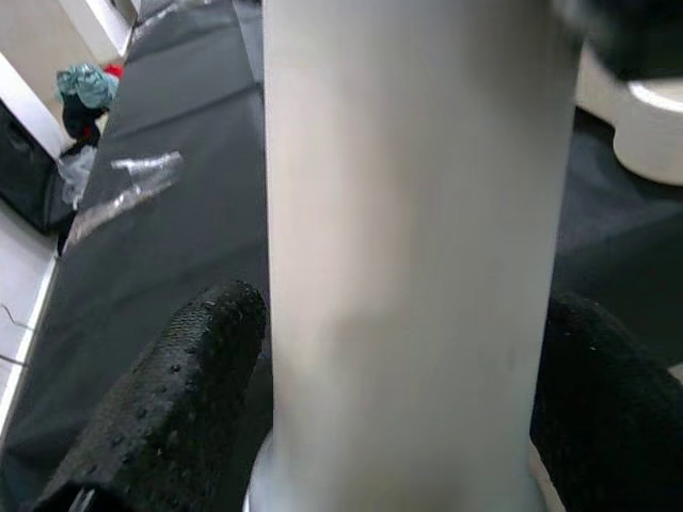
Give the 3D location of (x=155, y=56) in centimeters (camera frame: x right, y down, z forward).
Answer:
(-23.7, -24.8, 53.9)

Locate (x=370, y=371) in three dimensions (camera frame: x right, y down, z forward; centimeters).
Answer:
(0.4, 1.7, 6.2)

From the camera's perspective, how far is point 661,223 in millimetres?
189

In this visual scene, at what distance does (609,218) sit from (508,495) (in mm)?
176

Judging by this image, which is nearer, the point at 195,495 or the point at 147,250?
the point at 195,495

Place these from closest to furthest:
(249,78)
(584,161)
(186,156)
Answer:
(584,161) → (186,156) → (249,78)

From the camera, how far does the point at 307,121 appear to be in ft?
0.195

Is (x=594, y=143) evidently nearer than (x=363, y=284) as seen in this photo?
No

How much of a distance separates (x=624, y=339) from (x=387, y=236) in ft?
0.141

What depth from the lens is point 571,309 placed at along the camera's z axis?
75 millimetres

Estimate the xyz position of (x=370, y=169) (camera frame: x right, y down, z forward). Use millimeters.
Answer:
(3, -11, 56)

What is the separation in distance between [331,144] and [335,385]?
35 millimetres

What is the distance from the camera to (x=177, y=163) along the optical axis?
1.111 feet

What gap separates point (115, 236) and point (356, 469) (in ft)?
0.912

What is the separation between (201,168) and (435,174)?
0.988 ft

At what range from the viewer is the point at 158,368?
0.064 metres

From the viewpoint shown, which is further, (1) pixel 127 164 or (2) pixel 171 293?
(1) pixel 127 164

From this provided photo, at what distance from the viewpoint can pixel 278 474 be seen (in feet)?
0.241

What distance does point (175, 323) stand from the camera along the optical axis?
0.073 meters

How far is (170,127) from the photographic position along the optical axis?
388 millimetres

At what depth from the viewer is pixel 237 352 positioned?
7.9cm

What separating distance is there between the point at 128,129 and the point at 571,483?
443 millimetres

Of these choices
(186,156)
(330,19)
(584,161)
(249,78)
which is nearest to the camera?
(330,19)
